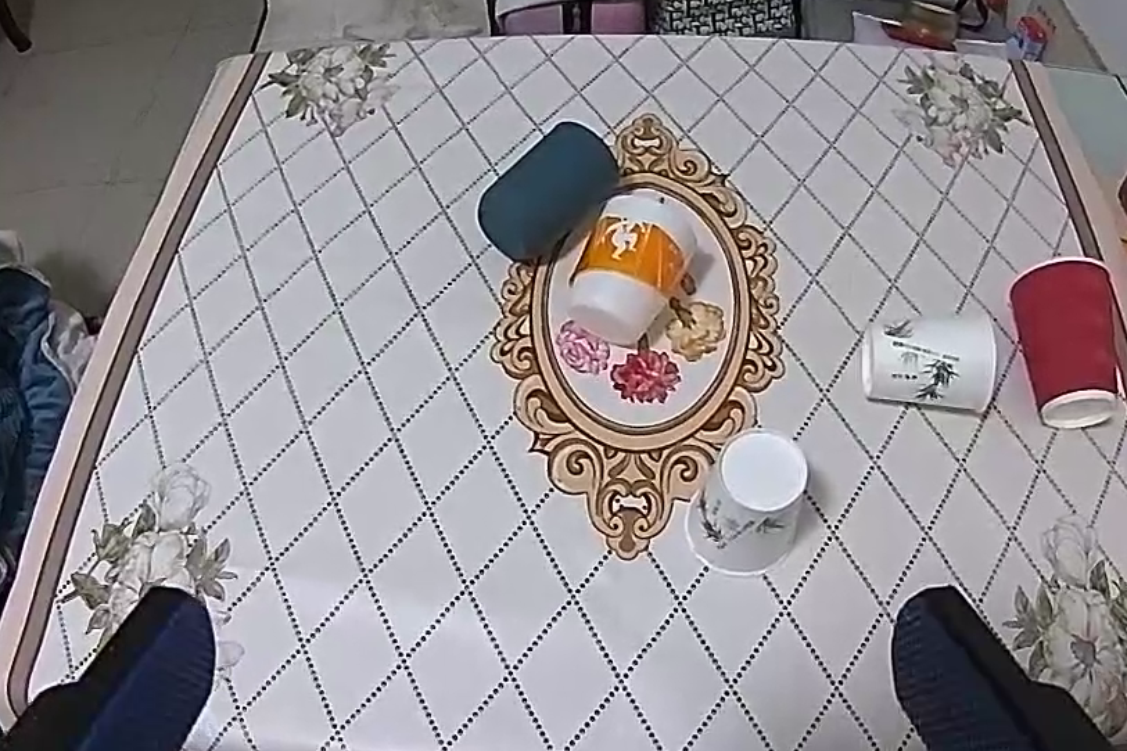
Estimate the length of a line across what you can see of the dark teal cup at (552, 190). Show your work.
Real span ≈ 11.4 cm
Edges: (494, 249), (602, 141)
Span in pixels = √((602 - 494)² + (249 - 141)²) = 153 px
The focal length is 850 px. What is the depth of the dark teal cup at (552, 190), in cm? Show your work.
Distance from the camera = focal length × real span / span in pixels = 850 × 11.4 / 153 = 63.3 cm
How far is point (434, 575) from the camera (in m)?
0.504
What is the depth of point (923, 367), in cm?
51.0
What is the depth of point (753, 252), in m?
0.629
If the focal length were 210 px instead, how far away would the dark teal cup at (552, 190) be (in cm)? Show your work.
Distance from the camera = focal length × real span / span in pixels = 210 × 11.4 / 153 = 15.6 cm
